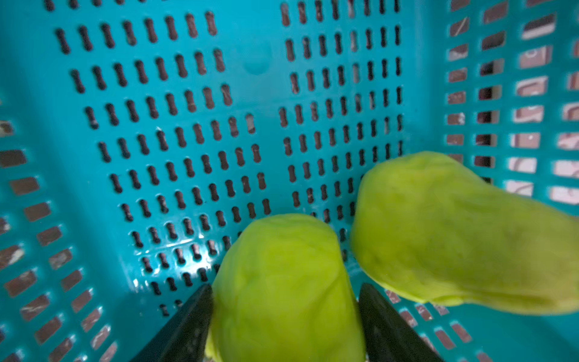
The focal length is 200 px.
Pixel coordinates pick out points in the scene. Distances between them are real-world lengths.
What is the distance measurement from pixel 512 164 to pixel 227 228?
0.500 feet

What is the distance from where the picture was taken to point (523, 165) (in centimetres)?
10.4

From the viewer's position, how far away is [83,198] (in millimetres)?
99

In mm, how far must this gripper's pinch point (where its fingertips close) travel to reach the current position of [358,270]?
67

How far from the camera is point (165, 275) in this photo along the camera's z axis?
4.67 inches

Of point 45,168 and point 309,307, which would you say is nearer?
point 309,307

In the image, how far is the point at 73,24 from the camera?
0.09 metres

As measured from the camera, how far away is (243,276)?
0.07 meters

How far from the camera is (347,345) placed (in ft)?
0.22

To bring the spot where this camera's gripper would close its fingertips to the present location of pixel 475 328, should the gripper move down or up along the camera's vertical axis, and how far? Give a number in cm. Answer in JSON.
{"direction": "down", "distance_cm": 2.4}

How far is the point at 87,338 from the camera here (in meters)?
0.09

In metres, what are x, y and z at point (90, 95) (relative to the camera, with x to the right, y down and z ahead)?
(-0.090, -0.036, 0.094)

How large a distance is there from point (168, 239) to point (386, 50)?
16.0 centimetres

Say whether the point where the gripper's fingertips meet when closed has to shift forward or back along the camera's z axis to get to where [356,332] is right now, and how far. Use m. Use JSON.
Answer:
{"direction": "back", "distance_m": 0.024}

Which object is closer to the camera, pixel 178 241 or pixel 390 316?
pixel 390 316

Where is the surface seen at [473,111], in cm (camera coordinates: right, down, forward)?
(9.9, -3.3, 10.7)

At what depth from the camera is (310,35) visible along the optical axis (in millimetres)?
107

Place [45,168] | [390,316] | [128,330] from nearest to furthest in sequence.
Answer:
[390,316] < [45,168] < [128,330]

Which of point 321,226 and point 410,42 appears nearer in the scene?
point 321,226

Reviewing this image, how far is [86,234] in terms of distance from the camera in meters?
0.10

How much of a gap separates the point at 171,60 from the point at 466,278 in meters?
0.15

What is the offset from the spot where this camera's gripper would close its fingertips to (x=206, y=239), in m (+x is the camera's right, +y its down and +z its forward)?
(-0.047, -0.017, 0.024)

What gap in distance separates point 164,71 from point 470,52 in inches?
6.03

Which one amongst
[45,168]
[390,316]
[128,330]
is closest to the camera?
[390,316]

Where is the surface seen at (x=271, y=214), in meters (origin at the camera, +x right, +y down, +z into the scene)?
(-0.008, 0.020, 0.124)

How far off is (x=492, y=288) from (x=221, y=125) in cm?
12.4

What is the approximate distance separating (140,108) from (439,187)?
0.14 metres
